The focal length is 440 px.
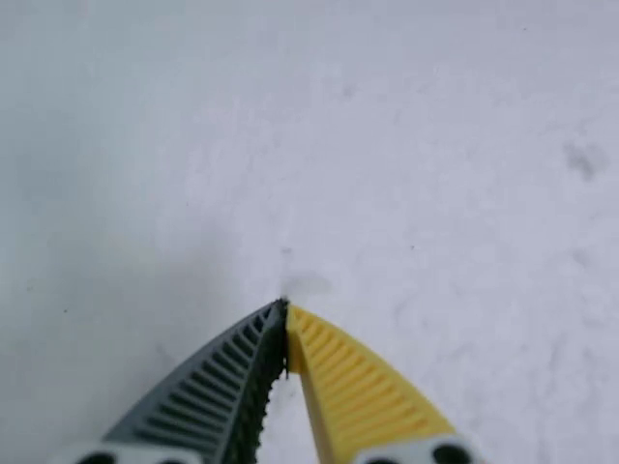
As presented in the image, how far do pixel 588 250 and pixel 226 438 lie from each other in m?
0.179

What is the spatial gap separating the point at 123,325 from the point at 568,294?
182 mm

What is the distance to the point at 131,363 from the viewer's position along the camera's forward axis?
0.545ft

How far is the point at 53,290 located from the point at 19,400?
4.2 cm

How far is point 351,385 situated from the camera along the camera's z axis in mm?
99

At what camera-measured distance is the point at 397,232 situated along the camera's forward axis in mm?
191

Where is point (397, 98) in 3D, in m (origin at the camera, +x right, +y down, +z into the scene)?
(0.044, -0.067, 0.217)

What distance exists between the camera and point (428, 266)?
18.6cm

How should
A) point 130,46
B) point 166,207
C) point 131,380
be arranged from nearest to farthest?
1. point 131,380
2. point 166,207
3. point 130,46

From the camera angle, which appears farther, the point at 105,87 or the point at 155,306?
the point at 105,87

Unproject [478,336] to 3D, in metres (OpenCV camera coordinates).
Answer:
(0.068, 0.042, 0.176)

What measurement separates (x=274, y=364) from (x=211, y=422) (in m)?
0.035

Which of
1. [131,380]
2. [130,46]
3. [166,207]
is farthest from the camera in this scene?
[130,46]

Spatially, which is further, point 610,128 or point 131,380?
point 610,128

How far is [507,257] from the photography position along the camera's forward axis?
18.9 centimetres

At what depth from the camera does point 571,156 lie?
210 millimetres

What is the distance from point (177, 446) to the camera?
81 mm

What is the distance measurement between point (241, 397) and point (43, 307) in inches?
4.73

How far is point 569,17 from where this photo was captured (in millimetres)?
242

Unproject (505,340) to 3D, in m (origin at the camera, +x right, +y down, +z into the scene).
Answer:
(0.078, 0.043, 0.176)

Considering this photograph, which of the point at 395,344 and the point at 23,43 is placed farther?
the point at 23,43

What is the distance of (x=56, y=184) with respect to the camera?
0.629ft

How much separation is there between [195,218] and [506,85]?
16.8 centimetres
